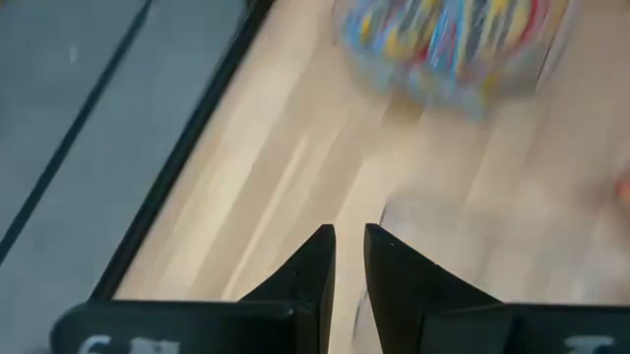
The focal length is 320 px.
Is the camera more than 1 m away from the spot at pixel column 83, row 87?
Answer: Yes.
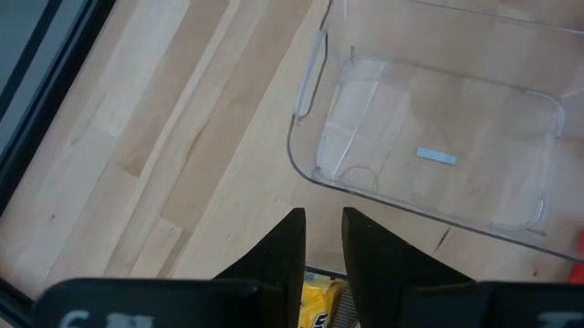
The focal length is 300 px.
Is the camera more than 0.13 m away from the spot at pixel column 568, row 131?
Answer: Yes.
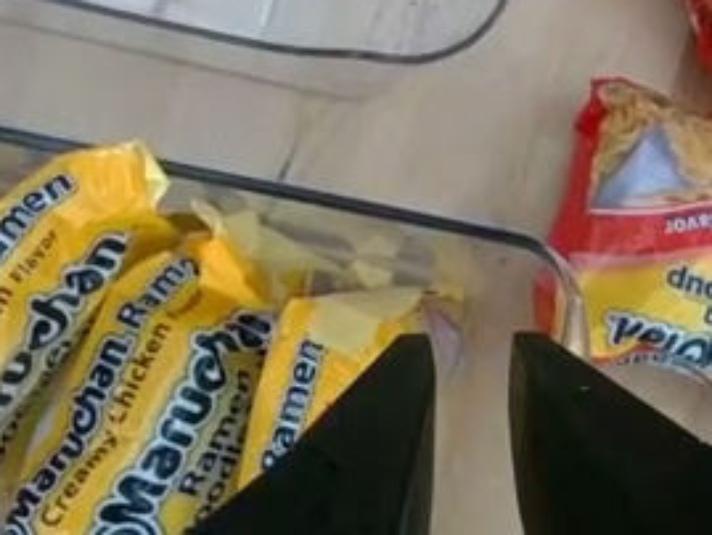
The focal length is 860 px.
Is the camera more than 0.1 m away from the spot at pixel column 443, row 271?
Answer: Yes.
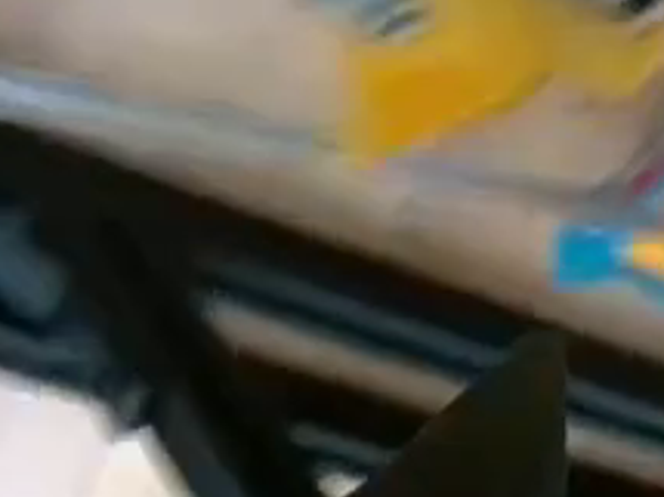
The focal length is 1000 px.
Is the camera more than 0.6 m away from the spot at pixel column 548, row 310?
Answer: No.
